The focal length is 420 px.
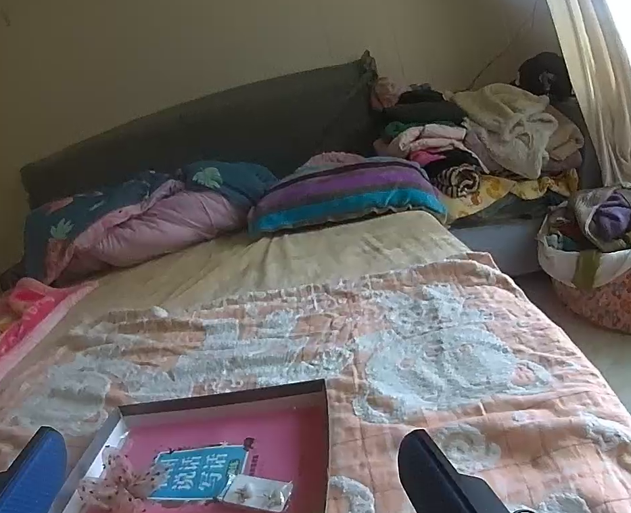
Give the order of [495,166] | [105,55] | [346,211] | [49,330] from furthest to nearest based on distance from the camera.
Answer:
1. [105,55]
2. [495,166]
3. [346,211]
4. [49,330]

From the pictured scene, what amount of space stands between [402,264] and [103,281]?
1.038 meters

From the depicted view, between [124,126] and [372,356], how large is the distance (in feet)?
7.171

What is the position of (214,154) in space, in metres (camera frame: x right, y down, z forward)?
(-0.518, -0.551, 2.122)

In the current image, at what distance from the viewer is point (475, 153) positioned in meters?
1.625

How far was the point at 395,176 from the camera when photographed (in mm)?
1332

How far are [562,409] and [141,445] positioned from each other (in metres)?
0.527

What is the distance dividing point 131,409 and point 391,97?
74.34 inches

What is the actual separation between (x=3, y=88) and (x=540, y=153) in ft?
10.101

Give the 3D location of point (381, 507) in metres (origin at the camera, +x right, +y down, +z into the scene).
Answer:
(0.071, 0.226, 0.331)

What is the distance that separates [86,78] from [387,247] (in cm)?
219.1

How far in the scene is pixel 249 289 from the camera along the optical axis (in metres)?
0.953

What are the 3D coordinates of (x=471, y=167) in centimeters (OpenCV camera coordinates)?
(64.7, -37.4, 159.6)

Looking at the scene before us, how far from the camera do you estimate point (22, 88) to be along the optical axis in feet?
6.828

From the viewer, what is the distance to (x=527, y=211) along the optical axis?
159.3 cm

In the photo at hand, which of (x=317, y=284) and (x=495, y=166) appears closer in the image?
(x=317, y=284)

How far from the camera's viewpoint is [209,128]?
211.4 centimetres

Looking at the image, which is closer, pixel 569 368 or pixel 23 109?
pixel 569 368

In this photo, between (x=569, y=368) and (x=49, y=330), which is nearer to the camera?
(x=569, y=368)

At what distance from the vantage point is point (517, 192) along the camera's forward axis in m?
1.580

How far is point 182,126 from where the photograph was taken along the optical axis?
211.5 centimetres

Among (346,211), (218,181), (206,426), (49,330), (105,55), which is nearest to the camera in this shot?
(206,426)

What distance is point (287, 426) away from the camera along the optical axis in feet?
1.551
